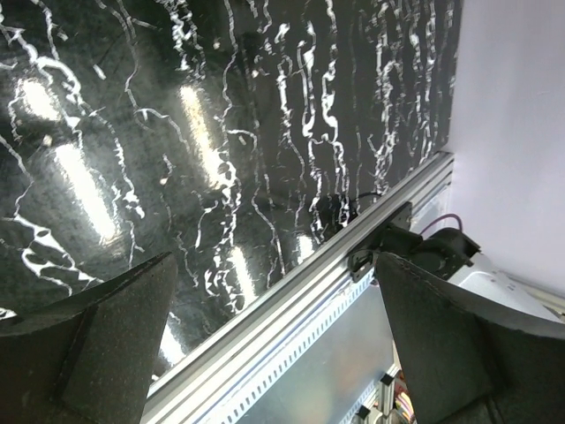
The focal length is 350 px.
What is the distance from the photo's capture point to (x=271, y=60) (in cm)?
34.3

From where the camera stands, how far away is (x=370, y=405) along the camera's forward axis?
2.883 ft

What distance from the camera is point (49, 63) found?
8.60 inches

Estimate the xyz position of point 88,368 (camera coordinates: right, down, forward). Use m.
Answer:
(-0.046, 0.036, 0.080)

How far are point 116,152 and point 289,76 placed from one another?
19.6cm

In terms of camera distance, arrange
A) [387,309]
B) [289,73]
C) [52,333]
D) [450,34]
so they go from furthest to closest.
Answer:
[450,34] → [289,73] → [387,309] → [52,333]

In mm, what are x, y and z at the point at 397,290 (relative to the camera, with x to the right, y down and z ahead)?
(42, 28, 126)

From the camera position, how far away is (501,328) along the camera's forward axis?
6.9 centimetres

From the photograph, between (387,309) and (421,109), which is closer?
(387,309)

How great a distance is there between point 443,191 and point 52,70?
0.788 meters

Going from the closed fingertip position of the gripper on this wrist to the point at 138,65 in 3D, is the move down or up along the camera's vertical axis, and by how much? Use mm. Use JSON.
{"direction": "up", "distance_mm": 132}

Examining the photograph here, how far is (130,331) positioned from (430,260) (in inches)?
20.19

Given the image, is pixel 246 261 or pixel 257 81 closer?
pixel 257 81

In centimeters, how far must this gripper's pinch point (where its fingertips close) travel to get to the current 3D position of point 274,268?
29.8

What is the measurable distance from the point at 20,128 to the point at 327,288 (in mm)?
447

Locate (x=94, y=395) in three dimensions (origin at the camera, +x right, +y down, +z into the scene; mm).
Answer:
(-46, 44, 83)

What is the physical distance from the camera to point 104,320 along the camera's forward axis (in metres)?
0.087

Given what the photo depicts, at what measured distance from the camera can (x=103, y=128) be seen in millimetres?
252

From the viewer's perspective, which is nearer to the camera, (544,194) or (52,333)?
(52,333)

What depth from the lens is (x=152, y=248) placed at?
0.310 metres

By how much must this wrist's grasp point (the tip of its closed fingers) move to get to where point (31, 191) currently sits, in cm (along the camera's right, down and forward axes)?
(-17.0, -3.6, 8.2)

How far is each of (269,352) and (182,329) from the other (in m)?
0.171

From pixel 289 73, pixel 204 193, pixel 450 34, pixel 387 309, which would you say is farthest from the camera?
pixel 450 34

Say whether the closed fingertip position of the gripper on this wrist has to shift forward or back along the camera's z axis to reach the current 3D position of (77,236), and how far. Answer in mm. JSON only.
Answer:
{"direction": "forward", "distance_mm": 112}

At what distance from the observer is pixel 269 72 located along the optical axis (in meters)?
0.347

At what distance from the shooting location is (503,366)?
0.067 metres

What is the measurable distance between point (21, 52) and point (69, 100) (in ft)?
0.114
